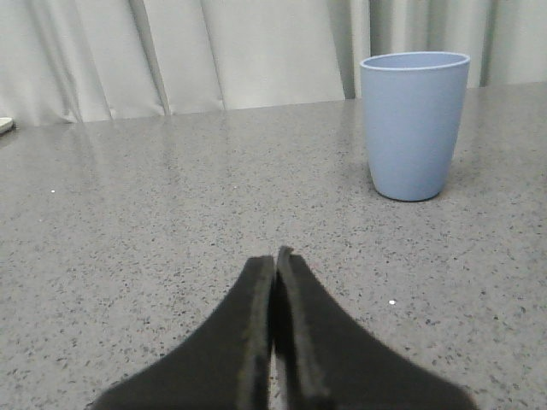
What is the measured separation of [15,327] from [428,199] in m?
0.29

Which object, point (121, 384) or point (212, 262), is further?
point (212, 262)

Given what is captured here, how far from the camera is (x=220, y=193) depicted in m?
0.38

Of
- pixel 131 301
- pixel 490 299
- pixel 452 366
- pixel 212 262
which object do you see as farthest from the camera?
pixel 212 262

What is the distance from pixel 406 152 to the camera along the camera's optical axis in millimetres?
312

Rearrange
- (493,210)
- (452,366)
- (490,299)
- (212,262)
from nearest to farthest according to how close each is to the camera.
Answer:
1. (452,366)
2. (490,299)
3. (212,262)
4. (493,210)

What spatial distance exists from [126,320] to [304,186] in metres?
0.20

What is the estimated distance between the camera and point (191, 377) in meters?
0.06

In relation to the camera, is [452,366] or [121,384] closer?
[121,384]

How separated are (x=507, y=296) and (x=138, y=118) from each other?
589mm

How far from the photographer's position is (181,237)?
31.5 centimetres

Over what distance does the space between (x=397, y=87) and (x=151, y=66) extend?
0.47 metres

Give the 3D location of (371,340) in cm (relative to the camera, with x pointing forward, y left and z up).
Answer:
(7.5, -1.7, -2.7)

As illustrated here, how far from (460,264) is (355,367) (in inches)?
8.46

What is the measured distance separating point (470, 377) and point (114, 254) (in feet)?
0.76

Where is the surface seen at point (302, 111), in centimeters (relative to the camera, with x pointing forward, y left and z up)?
(62.3, -4.3, 11.1)

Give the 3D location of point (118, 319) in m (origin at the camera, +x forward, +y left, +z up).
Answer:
(0.236, 0.087, -0.075)

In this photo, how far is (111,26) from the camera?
0.62 meters

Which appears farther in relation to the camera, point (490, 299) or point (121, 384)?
point (490, 299)

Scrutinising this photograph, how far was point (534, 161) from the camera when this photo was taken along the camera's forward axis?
1.261ft

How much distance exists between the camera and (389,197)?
1.129ft

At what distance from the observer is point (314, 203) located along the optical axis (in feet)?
1.14

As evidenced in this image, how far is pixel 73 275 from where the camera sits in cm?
28.1
